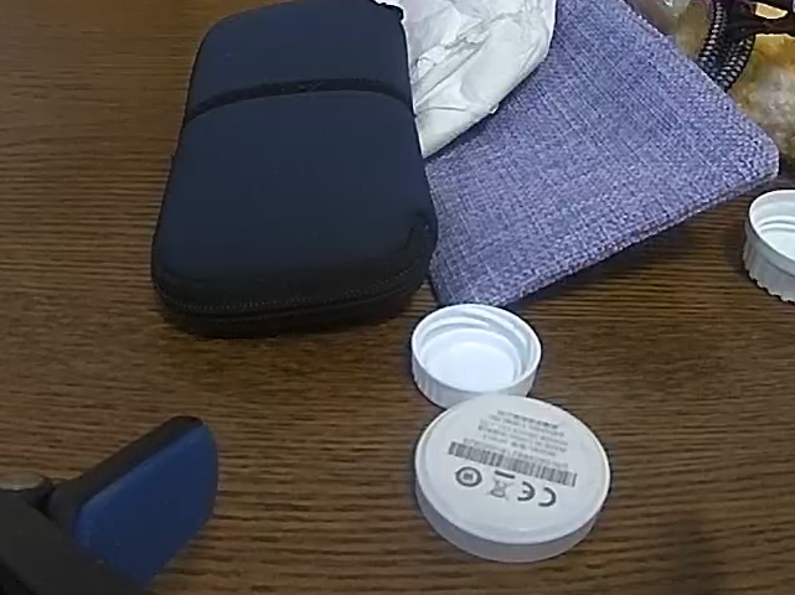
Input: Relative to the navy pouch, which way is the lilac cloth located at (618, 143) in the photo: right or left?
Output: Right.
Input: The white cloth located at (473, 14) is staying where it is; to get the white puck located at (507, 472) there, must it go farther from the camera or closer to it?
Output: Farther.
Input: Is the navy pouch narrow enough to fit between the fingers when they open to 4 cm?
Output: No.
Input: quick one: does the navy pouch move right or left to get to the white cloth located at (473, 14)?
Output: Right.
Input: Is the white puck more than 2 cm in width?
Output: Yes.
